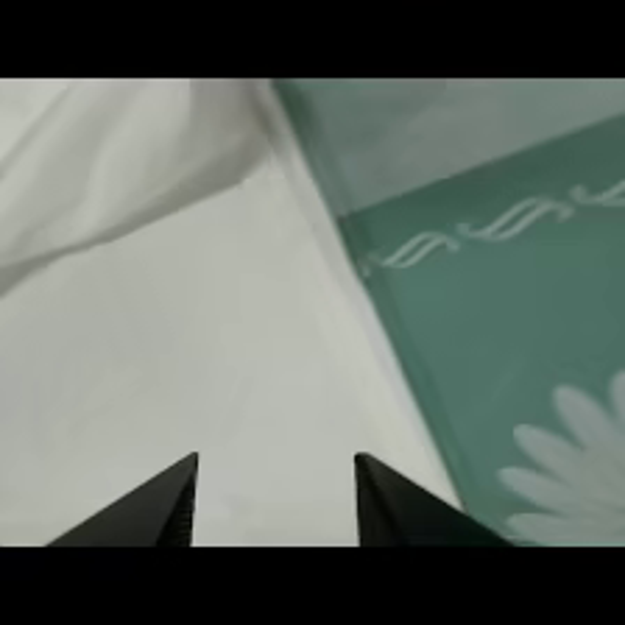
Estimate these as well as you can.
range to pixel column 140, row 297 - 30.9 cm.
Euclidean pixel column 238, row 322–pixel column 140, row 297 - 6.0 cm.
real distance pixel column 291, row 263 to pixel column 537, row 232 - 9.1 cm.
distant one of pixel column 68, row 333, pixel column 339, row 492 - Pixel column 68, row 333.
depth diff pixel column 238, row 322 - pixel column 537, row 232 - 8.9 cm.
